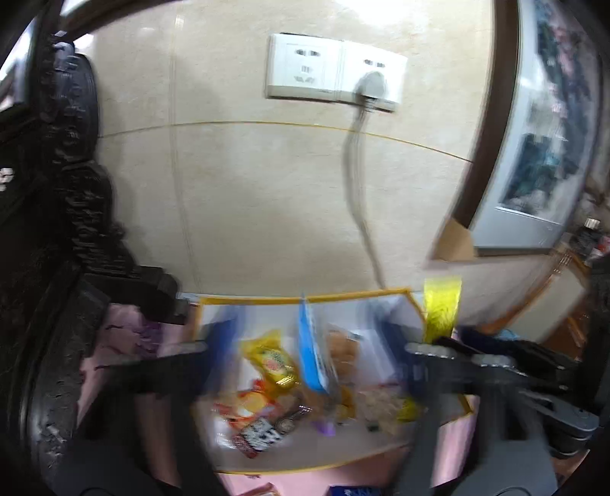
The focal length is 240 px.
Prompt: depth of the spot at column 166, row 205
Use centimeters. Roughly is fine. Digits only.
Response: 32

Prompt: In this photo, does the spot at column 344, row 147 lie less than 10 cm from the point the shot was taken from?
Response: no

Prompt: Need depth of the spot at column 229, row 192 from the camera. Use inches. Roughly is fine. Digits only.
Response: 13

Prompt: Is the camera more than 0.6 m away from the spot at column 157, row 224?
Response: no

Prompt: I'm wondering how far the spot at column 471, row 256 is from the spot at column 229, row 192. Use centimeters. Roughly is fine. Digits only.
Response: 46

